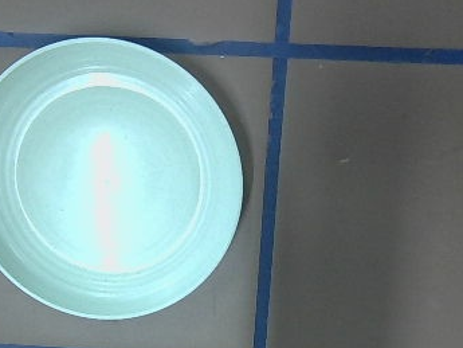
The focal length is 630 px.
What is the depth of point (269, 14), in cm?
42.4
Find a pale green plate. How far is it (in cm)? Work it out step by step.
Position in the image: (105, 186)
Edges: (102, 38), (102, 317)
Apparent size = 317 - 38 = 279 px
Physical size ≈ 19.7 cm
Depth = focal length · physical size / apparent size = 630 · 19.7 / 279 = 44.5 cm
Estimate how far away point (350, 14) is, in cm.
42.1
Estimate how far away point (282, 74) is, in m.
0.434
